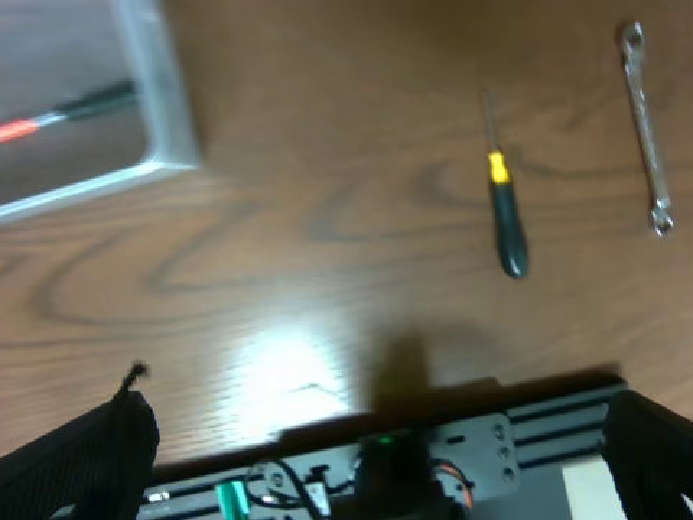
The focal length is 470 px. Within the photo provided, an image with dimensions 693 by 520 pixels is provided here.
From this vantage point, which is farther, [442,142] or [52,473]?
[442,142]

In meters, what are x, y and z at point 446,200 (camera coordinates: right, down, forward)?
(0.082, -0.049, 0.377)

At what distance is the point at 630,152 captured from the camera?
364mm

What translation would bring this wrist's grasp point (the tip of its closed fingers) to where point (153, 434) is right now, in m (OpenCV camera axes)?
(-0.045, 0.001, 0.003)

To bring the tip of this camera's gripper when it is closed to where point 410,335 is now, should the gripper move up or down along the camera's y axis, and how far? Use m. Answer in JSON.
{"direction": "down", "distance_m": 0.029}

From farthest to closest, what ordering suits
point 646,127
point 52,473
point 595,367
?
point 595,367 → point 646,127 → point 52,473

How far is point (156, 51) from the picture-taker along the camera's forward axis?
1.130 ft

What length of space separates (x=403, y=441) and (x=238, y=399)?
0.470 ft

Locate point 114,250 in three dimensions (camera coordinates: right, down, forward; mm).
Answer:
(-190, -8, 397)

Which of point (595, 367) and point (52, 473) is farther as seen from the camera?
point (595, 367)

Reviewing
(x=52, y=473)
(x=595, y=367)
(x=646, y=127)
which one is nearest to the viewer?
(x=52, y=473)

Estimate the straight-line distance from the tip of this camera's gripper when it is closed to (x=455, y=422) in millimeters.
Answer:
296

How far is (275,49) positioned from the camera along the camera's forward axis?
1.224 ft

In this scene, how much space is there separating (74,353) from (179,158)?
197 millimetres

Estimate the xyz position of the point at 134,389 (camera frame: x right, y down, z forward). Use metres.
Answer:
(-0.179, 0.110, 0.408)

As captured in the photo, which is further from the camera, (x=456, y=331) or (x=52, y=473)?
(x=456, y=331)

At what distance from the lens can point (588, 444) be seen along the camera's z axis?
369 mm

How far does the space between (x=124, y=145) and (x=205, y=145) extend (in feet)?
0.215

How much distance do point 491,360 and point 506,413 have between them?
4.6cm

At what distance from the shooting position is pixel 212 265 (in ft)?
1.291

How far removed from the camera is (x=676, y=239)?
36.8 cm

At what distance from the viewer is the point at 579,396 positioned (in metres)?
0.367

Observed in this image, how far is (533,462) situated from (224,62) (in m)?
0.407

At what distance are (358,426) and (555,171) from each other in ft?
0.881

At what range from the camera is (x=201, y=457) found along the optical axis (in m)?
0.411

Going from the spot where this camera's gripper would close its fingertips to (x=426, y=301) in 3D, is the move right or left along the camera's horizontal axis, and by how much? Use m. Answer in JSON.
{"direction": "right", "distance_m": 0.061}

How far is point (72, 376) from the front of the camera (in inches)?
16.13
